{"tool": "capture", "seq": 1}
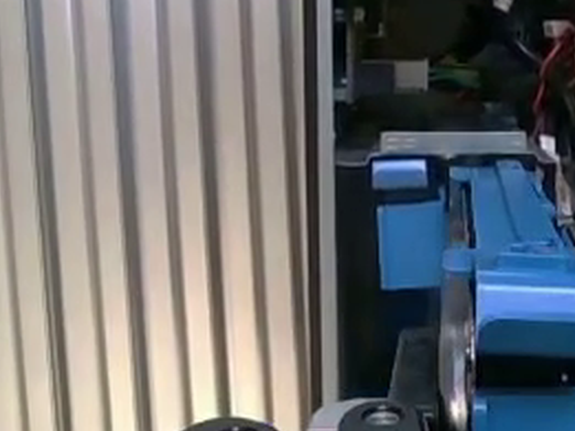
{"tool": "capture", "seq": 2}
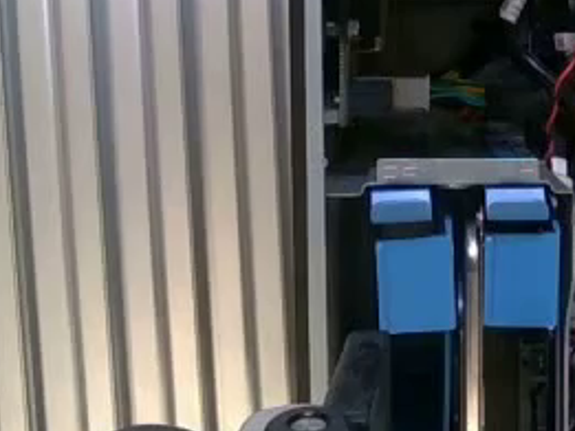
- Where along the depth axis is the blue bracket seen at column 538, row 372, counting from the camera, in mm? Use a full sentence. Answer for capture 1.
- The image puts the blue bracket seen at column 538, row 372 at a depth of 120 millimeters.
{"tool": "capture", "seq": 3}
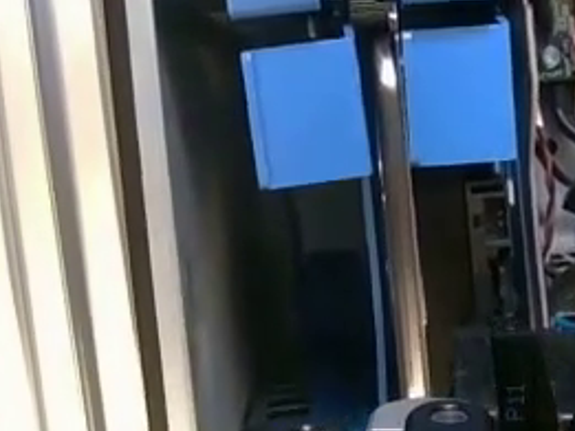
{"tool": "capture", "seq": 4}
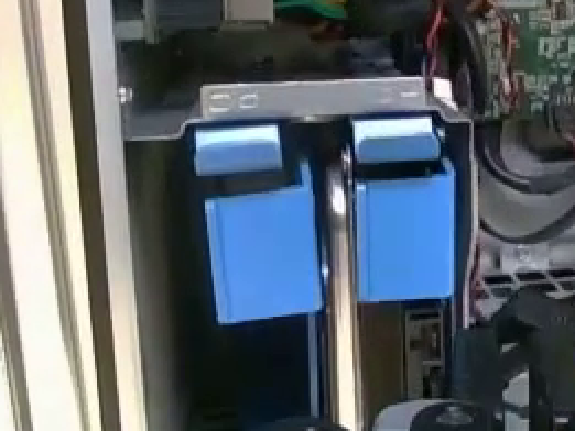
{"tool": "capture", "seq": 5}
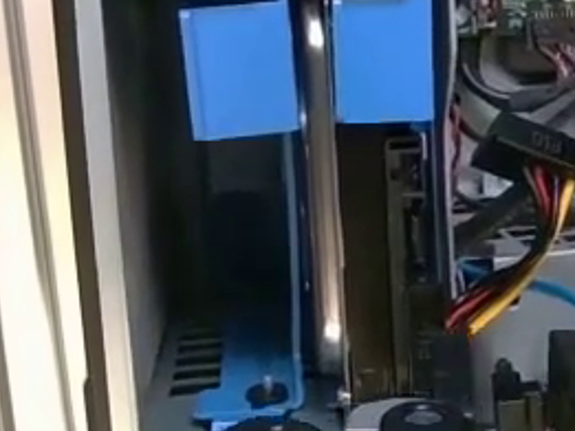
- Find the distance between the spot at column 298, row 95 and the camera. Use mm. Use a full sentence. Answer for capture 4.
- The distance from the camera to the spot at column 298, row 95 comes out to 173 millimeters.
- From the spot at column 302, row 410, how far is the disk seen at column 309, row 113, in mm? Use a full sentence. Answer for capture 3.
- The segment joining the spot at column 302, row 410 and the disk seen at column 309, row 113 has a length of 115 millimeters.
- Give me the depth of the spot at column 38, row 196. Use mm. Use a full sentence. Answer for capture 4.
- Relative to the camera, the spot at column 38, row 196 sits at a depth of 342 millimeters.
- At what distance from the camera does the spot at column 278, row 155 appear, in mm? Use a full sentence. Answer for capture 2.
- The camera is separated from the spot at column 278, row 155 by 404 millimeters.
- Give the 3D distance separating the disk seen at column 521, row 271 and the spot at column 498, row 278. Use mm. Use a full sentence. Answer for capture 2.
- The segment joining the disk seen at column 521, row 271 and the spot at column 498, row 278 has a length of 6 millimeters.
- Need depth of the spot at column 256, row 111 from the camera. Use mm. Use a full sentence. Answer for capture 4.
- The distance between the lens and the spot at column 256, row 111 is 173 millimeters.
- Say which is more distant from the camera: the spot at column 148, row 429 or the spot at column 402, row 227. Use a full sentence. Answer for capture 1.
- Given the spot at column 148, row 429 and the spot at column 402, row 227, the farther one from the lens is the spot at column 148, row 429.
